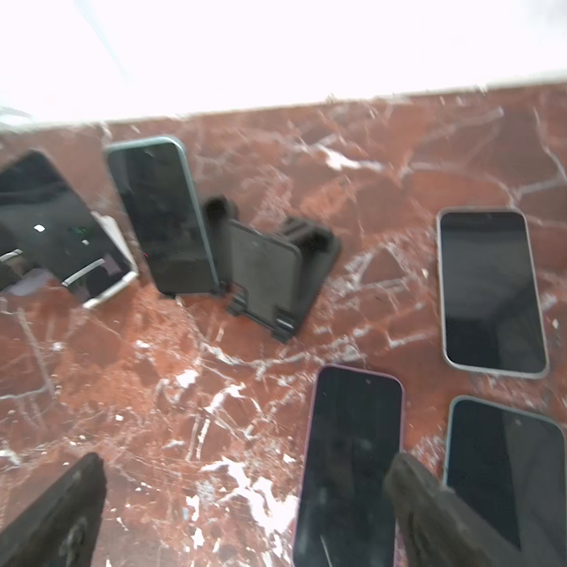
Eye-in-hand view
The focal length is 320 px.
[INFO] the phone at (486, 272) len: 15cm
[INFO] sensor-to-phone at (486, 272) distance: 29cm
